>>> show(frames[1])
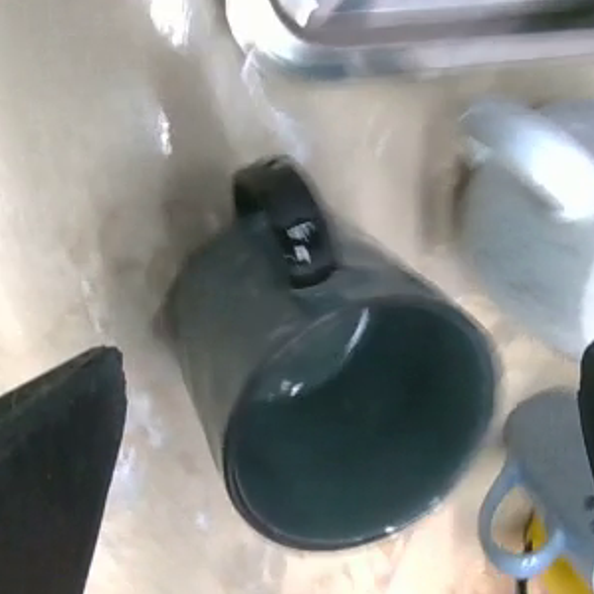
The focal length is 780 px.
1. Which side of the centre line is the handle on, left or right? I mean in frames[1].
Right
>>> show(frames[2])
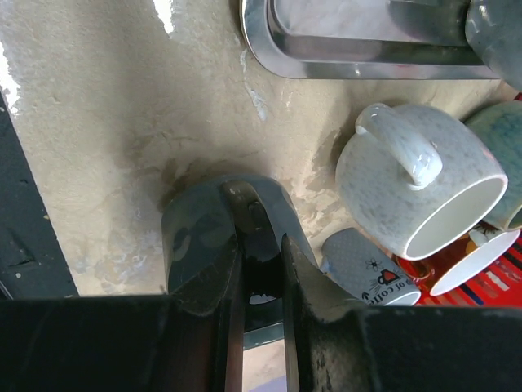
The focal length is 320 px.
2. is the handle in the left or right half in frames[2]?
Right
